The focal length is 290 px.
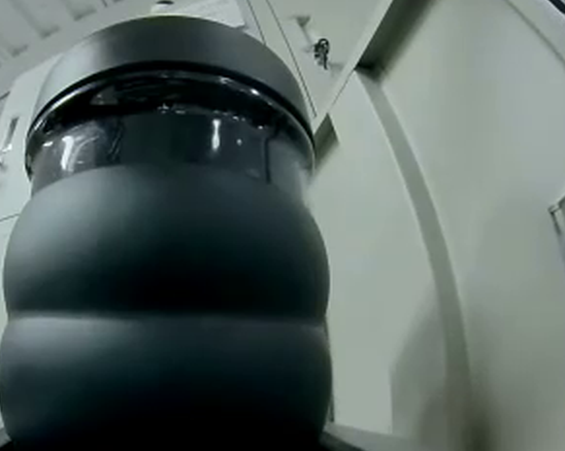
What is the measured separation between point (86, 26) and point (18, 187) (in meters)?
1.570

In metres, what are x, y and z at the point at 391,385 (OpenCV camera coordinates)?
(0.081, 0.104, 0.192)

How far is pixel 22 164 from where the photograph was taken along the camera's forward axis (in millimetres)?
390

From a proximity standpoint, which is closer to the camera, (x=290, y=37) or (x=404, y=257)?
(x=404, y=257)

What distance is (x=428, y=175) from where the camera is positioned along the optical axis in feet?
0.618

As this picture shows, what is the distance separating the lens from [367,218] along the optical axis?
0.765ft

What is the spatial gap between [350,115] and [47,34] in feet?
6.727

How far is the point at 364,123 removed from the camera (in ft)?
0.744

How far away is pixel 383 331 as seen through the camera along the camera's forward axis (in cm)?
20.9

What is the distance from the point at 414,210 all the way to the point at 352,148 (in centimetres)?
7.8

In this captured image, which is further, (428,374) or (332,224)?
(332,224)

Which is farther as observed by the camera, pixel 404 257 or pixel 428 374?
pixel 404 257

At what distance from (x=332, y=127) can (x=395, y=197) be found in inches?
4.08

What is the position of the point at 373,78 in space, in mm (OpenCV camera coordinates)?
(72, -108, 225)

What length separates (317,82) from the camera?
41.6 cm

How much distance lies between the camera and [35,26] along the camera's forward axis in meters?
1.195

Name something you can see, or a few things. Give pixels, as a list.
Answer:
- bottle (164, 335)

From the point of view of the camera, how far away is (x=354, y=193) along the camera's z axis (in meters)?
0.251
